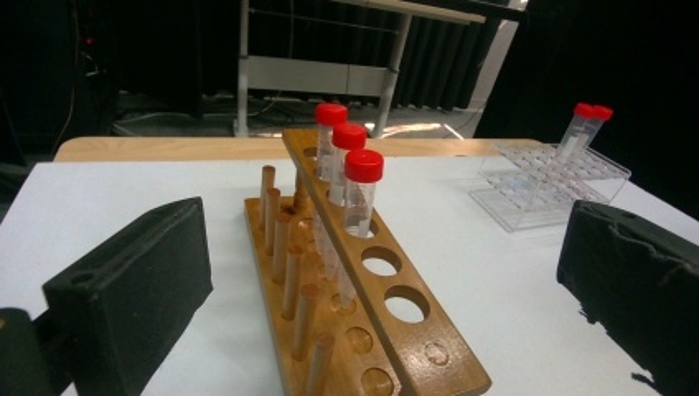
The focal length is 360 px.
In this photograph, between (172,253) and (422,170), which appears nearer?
(172,253)

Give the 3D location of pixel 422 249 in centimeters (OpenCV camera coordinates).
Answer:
(7.1, 5.0, 34.7)

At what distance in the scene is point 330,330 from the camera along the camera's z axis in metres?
0.23

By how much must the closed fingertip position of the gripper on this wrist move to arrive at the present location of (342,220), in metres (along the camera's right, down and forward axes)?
(-0.014, 0.006, 0.106)

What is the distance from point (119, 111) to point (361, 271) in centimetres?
202.1

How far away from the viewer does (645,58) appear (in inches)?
43.20

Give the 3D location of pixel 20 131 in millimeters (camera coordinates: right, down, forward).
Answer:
(-1034, -213, 1118)

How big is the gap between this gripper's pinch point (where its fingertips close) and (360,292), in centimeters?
7.8

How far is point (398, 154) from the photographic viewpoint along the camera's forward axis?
560mm

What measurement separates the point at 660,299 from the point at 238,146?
481 millimetres

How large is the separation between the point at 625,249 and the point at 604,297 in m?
0.01

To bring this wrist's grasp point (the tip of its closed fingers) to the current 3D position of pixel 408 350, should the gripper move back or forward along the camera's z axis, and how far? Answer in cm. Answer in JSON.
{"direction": "forward", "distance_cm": 3.9}

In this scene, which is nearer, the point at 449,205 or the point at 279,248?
the point at 279,248

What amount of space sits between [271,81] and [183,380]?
1.66 m

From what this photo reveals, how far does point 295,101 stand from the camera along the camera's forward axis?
227.7 centimetres

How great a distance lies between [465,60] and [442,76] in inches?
7.72

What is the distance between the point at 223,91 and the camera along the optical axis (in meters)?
2.16

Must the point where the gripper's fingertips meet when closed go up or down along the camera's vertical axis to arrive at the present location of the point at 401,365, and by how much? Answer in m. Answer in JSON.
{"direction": "down", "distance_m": 0.061}

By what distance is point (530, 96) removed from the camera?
1.47 m

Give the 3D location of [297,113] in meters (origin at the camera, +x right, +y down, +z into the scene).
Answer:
(-0.311, -0.512, 2.140)

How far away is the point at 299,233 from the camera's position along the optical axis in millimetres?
309

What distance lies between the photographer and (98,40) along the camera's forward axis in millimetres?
1649

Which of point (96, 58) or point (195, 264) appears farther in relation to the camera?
point (96, 58)

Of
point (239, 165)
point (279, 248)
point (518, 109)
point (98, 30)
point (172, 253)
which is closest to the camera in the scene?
point (172, 253)

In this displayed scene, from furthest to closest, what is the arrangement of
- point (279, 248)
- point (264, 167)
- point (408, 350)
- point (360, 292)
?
point (264, 167) > point (279, 248) > point (360, 292) > point (408, 350)

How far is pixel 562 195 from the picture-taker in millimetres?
451

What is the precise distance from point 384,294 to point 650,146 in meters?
1.27
